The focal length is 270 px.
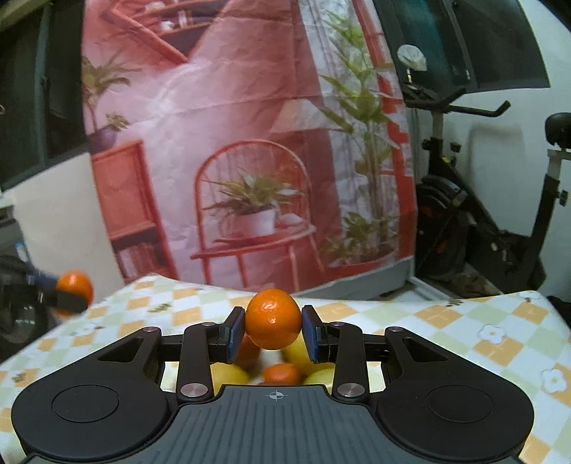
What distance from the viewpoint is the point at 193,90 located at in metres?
0.75

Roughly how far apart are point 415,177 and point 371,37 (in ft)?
2.26

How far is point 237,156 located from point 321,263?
517mm

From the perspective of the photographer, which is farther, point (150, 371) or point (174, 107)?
point (174, 107)

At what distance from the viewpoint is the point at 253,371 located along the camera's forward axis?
28.5 centimetres

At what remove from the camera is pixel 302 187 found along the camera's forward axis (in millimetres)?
946

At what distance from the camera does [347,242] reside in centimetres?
105.3

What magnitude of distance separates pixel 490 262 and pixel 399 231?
0.44m

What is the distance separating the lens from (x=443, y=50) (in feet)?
3.25

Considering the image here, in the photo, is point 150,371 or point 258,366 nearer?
point 150,371

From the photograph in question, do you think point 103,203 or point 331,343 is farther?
point 103,203

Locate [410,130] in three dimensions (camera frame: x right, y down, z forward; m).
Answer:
(0.633, -0.558, 1.037)

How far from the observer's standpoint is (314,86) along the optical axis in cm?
84.6

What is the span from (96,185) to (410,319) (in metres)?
0.96

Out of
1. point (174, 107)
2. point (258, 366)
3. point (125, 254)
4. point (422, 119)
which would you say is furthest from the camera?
point (422, 119)

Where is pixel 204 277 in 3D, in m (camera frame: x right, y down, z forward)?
(-0.257, 0.099, 0.945)

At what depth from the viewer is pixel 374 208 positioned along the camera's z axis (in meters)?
1.04

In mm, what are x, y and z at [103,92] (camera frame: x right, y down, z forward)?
(-596, -546, 662)

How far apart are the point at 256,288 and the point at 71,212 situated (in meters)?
0.96

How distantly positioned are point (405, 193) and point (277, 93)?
679 mm

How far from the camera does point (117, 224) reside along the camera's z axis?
0.80 m

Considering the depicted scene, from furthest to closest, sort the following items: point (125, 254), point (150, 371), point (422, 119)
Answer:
point (422, 119), point (125, 254), point (150, 371)

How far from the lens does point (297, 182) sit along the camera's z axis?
36.90 inches
